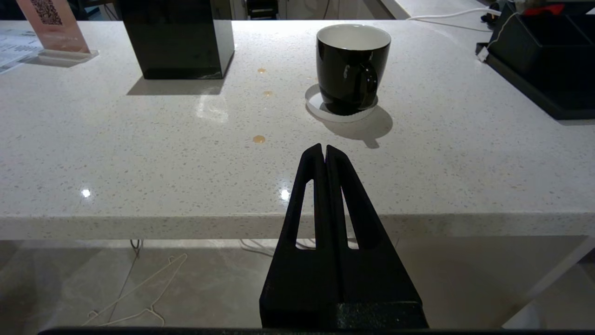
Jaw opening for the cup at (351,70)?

83 mm

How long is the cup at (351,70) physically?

121 mm

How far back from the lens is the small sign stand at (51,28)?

536 mm

